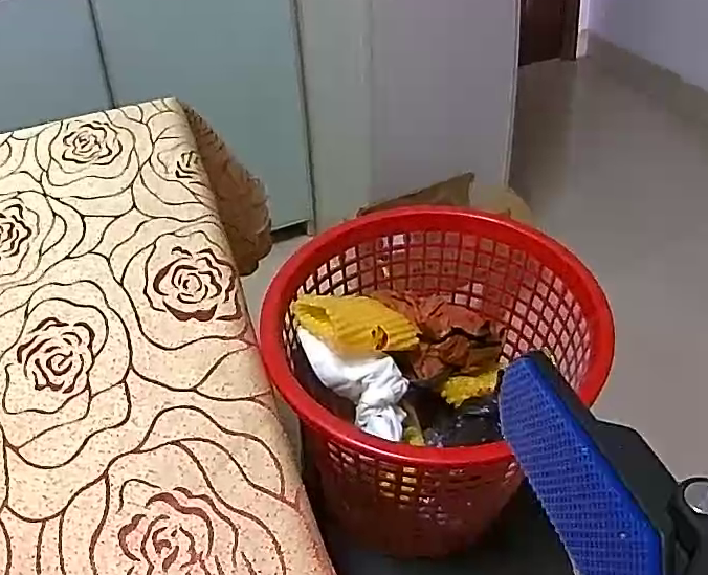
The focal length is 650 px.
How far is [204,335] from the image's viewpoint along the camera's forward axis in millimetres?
355

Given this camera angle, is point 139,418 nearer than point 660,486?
No

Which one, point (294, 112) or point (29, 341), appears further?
point (294, 112)

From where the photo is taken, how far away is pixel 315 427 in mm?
316

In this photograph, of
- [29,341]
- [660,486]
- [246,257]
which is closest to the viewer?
[660,486]

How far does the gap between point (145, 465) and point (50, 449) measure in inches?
2.03

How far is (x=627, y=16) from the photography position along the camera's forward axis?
2.077m

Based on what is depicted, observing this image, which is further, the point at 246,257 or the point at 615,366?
the point at 615,366

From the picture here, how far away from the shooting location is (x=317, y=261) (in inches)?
16.63

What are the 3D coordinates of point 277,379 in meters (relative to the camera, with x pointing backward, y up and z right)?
(-0.336, -0.049, -0.039)

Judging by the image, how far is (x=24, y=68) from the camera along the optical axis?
982 millimetres

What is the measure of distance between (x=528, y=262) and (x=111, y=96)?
932 millimetres

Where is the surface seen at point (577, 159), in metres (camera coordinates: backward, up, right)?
(-1.749, 0.341, 0.649)

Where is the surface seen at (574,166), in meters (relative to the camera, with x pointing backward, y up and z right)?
(-1.730, 0.320, 0.631)

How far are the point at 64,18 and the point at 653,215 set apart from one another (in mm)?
1435

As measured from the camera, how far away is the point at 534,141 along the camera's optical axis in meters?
1.831

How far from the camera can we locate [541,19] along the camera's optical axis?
218.3cm

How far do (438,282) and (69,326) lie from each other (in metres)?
0.260

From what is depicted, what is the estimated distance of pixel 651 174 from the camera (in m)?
1.688

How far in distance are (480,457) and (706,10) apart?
2.049m

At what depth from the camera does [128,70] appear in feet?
3.537

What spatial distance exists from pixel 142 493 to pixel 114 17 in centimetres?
97.8

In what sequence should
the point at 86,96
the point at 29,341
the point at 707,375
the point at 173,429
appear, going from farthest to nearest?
1. the point at 707,375
2. the point at 86,96
3. the point at 29,341
4. the point at 173,429
